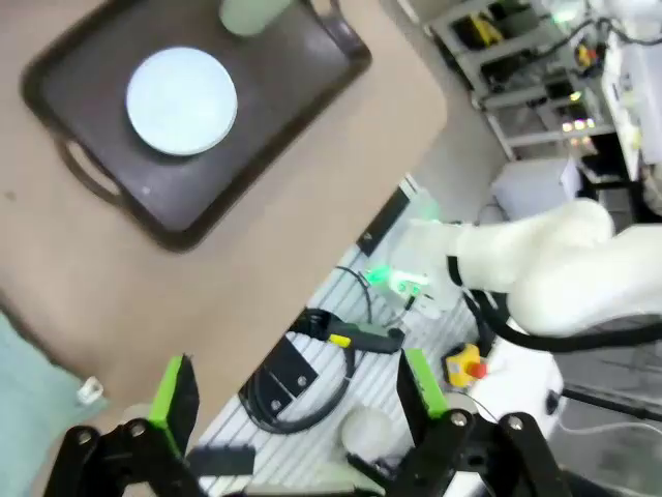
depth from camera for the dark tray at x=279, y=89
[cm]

44.9 centimeters

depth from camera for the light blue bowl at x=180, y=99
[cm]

34.0 centimeters

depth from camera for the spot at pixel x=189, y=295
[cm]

41.3 centimeters

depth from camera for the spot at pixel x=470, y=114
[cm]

198.5 centimeters

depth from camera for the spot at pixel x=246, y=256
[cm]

44.5 centimeters

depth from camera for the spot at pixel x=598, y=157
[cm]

200.1 centimeters

